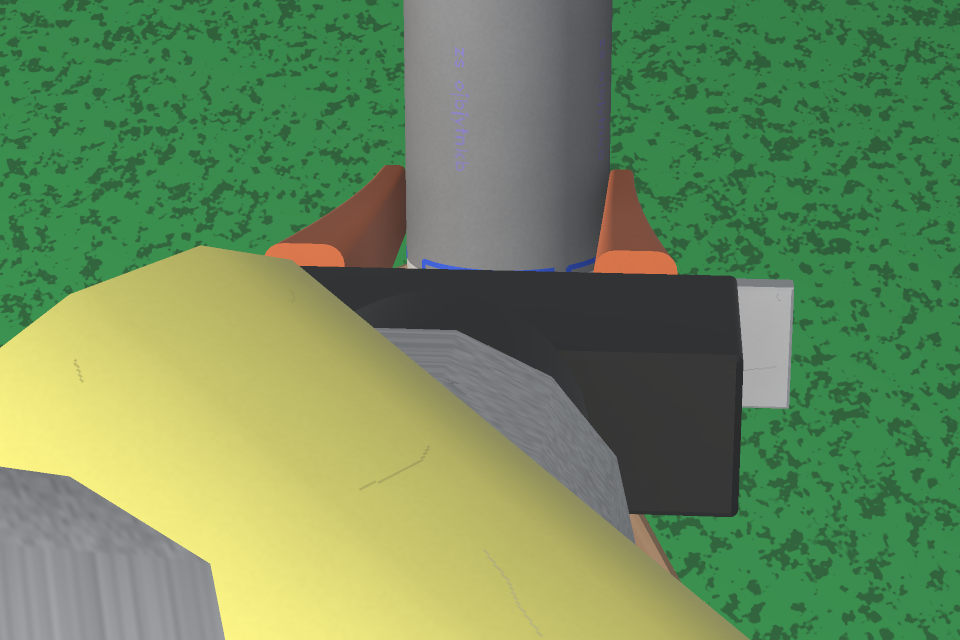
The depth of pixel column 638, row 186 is 173 cm.
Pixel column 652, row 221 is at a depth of 171 cm.
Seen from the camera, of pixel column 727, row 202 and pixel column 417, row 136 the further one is pixel column 727, row 202.
